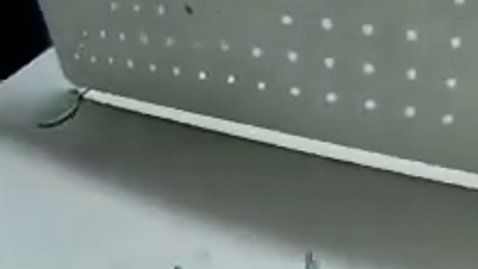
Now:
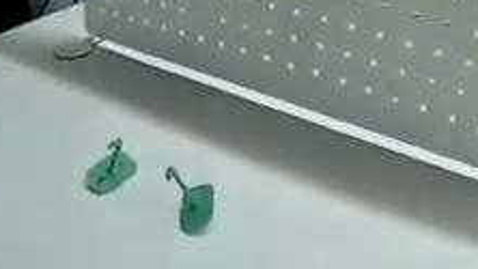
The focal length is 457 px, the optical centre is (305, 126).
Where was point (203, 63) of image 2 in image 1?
[209, 105]
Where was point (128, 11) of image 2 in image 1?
[105, 53]
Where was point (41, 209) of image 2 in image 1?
out of view
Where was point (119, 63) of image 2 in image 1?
[113, 119]
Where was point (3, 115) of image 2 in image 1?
out of view
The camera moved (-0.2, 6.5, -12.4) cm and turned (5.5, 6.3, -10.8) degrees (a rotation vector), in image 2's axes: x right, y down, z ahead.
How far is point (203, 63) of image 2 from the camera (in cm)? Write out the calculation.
In image 1: (209, 105)
Lens distortion: small
Corrected for the turn = (209, 105) rotated by (-5.5, -6.3, 10.8) degrees = (157, 126)
Parallax in y = 126 - 63 = 63 px
Pixels from centre = 126 - 126 = 0 px
Depth = (focal length * move down - pixels from centre * move ahead) / parallax = (457 * 6.5 - 0 * (-12.4)) / 63 = (2970.5 - 0) / 63 = 2970.5 / 63 = 47.2 cm
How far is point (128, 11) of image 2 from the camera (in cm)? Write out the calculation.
In image 1: (105, 53)
Lens distortion: too large to triangulate
Depth ≈ 48.2 cm
